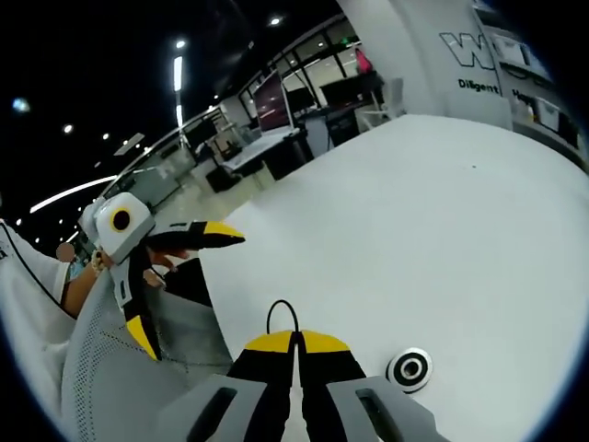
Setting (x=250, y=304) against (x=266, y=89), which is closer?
(x=250, y=304)

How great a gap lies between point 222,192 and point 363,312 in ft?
11.78

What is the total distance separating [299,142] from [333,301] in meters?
0.68

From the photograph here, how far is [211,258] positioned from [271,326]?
0.24 m

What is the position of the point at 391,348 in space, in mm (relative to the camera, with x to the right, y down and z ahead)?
(93, 114, 151)

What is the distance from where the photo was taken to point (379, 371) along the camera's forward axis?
0.454 feet

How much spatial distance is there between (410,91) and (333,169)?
1.76 meters

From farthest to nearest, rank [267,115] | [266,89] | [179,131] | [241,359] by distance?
1. [179,131]
2. [267,115]
3. [266,89]
4. [241,359]

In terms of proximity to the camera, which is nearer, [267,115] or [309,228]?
[309,228]

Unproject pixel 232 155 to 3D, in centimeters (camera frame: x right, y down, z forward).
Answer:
(-28.7, -34.5, 78.3)

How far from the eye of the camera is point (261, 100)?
0.68m

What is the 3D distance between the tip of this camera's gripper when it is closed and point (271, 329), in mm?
118

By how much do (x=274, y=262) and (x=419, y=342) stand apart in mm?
240

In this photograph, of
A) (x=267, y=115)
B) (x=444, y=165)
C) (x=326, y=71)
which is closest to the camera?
(x=444, y=165)

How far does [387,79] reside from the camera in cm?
141.7

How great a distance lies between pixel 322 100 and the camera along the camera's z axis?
3.34m

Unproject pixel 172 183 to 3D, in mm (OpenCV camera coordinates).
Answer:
(-3233, -1276, 4204)

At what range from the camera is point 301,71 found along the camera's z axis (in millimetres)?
3084

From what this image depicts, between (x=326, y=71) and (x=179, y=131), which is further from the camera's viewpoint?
(x=179, y=131)

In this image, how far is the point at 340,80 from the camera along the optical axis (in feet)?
7.53

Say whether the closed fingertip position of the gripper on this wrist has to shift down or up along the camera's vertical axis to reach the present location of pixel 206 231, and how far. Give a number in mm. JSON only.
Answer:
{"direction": "up", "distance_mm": 63}

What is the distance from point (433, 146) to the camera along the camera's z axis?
1.387 feet

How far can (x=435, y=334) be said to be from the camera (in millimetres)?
139

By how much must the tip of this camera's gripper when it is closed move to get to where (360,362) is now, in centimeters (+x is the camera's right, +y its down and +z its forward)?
(5.8, 6.6, 2.9)

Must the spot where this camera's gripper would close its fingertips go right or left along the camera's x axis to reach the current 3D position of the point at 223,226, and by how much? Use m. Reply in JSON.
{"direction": "left", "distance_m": 0.086}

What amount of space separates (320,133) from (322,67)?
2.27 meters

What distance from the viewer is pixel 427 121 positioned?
0.63 meters
